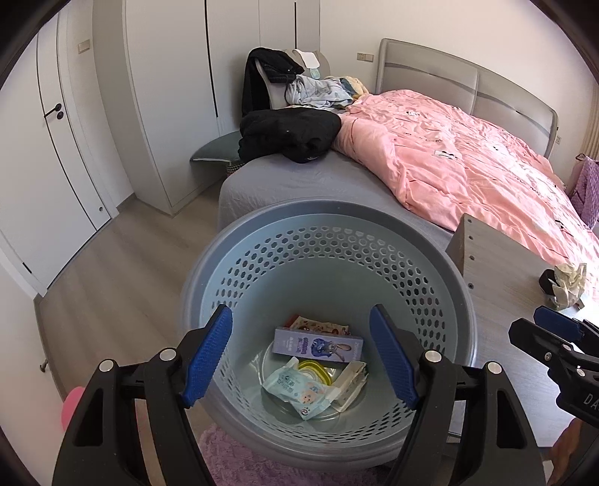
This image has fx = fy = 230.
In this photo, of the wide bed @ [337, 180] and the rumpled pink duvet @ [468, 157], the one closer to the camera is the wide bed.
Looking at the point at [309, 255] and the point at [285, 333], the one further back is the point at [285, 333].
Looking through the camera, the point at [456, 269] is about 19.8 centimetres away.
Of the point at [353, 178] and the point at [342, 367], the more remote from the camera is the point at [353, 178].
